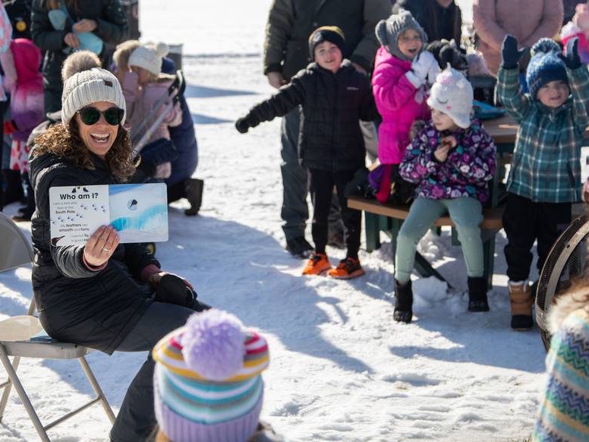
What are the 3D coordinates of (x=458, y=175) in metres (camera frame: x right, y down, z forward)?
(0.98, -0.27, 5.26)

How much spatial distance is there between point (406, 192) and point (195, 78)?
1278 centimetres

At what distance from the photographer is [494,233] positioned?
18.0 ft

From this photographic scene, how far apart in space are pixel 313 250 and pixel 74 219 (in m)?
3.63

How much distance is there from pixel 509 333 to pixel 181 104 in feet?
11.3

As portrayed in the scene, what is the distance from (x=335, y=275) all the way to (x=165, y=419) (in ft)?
13.6

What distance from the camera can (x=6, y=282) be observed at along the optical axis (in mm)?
5929

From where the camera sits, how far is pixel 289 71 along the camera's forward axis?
22.1 ft

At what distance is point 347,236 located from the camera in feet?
19.9

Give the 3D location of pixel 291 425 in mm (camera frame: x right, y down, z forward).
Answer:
(-12, 913, 3928)

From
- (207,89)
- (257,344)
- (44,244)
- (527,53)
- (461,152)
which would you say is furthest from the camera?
(207,89)

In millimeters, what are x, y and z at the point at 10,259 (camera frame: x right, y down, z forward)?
(-1251, 169, 3873)

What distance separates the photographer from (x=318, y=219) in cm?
616

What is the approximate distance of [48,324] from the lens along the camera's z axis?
11.1 ft

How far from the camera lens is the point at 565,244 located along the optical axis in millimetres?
4146

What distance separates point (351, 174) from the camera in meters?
6.01

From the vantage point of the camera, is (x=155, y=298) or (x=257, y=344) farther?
(x=155, y=298)

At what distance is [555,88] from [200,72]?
574 inches

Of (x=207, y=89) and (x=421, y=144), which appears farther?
(x=207, y=89)

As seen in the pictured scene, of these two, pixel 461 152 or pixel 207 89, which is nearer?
pixel 461 152

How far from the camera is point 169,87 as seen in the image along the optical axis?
6759 mm

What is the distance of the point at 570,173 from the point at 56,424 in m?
3.06

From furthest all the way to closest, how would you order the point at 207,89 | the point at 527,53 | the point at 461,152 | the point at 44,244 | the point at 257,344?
the point at 207,89, the point at 527,53, the point at 461,152, the point at 44,244, the point at 257,344
